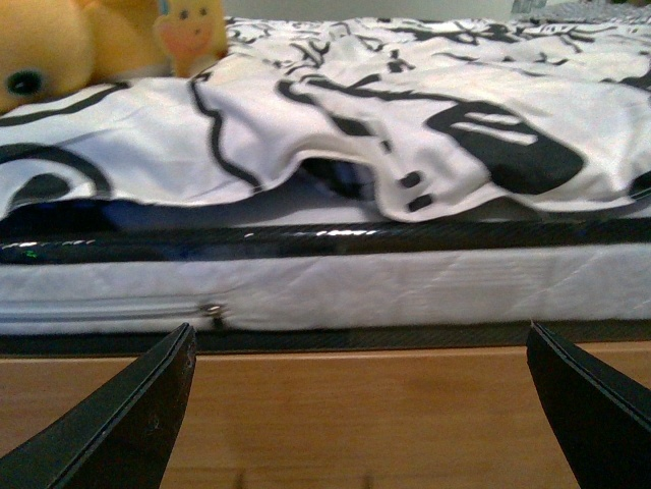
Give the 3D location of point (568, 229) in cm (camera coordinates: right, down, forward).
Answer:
(13.4, -1.1, 22.3)

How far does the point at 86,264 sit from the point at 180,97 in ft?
0.366

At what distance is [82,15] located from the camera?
0.261 meters

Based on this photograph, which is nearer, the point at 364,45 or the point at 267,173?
the point at 267,173

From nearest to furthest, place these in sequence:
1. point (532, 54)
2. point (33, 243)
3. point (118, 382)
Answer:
point (118, 382) < point (33, 243) < point (532, 54)

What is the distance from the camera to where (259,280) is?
9.13 inches

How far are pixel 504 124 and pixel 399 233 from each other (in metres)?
0.096

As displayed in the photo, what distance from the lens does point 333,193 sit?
237 millimetres

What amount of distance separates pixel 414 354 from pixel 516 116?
0.519ft

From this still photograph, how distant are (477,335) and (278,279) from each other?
0.407ft

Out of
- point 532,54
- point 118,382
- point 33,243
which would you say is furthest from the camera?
point 532,54

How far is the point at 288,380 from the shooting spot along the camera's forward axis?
242 millimetres

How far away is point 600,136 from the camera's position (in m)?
0.237

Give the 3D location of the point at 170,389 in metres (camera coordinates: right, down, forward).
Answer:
(-0.032, 0.029, 0.083)

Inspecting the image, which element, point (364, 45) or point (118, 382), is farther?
point (364, 45)

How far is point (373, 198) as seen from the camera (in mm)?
238

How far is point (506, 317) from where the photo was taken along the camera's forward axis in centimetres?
24.6

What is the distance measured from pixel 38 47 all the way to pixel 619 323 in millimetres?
400

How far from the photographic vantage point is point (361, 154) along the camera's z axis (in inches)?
8.84

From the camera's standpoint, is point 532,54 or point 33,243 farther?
point 532,54

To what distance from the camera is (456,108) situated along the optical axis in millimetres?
254

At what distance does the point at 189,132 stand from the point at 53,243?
9.4cm

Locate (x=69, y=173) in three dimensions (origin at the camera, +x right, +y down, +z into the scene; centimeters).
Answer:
(-13.6, -4.0, 21.4)
